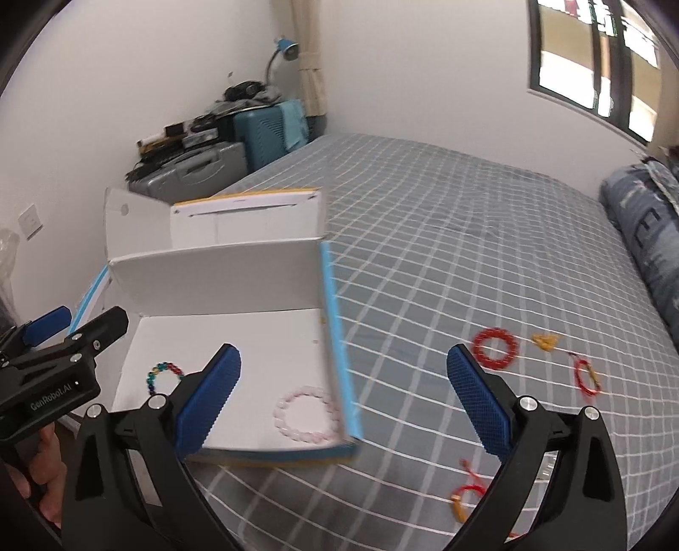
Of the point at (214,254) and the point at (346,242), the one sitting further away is the point at (346,242).
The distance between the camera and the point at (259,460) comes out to 16.5 cm.
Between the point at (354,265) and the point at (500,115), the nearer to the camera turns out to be the point at (354,265).
